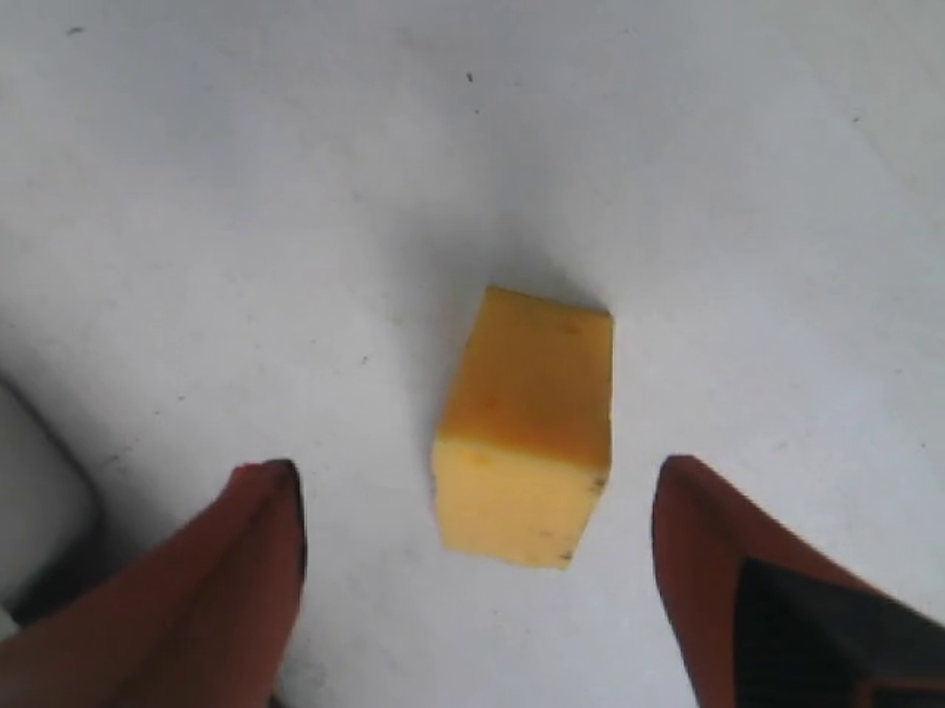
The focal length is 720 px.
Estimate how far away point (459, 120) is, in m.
0.165
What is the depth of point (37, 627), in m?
0.071
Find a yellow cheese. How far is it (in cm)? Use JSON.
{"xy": [523, 435], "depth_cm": 13.2}
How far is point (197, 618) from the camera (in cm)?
7.8
